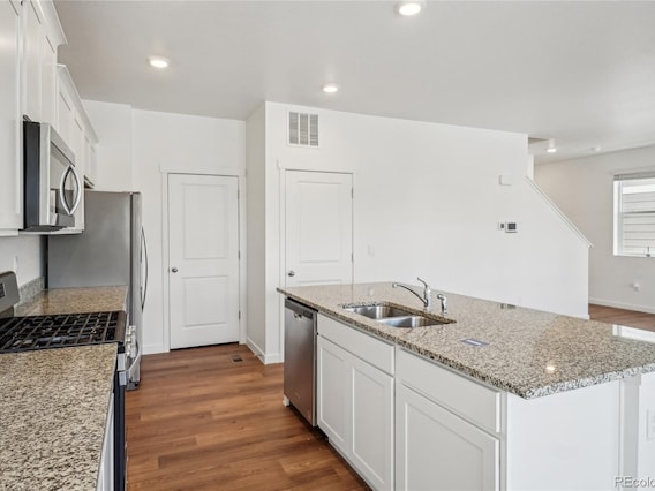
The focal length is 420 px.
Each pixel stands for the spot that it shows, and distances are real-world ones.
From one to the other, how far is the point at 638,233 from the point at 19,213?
8260 millimetres

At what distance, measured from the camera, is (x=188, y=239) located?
474 cm

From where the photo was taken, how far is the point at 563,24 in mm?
2772

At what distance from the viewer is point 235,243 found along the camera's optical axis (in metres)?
4.95

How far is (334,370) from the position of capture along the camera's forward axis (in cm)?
248

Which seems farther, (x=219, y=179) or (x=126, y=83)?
(x=219, y=179)

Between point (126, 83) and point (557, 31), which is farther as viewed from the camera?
point (126, 83)

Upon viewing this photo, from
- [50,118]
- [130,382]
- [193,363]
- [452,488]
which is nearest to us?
[452,488]

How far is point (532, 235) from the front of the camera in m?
5.92

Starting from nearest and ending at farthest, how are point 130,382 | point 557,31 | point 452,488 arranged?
1. point 452,488
2. point 557,31
3. point 130,382

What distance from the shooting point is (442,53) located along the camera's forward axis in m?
3.16

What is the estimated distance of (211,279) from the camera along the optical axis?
4.85 m

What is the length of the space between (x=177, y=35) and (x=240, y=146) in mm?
2149

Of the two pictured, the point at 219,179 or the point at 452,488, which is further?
the point at 219,179

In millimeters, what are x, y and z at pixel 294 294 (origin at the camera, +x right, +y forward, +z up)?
(-234, 2998, -347)

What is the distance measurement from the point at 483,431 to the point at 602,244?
744cm

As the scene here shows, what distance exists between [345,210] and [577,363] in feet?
11.2

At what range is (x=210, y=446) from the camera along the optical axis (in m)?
2.62

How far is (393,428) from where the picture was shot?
1.88m

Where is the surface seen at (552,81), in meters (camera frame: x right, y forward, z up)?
(2.01, 3.82, 1.47)

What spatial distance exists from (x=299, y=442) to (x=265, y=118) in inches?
119

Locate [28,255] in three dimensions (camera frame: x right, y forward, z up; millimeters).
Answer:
(-2081, 2907, -68)

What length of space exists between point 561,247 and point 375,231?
3002 mm
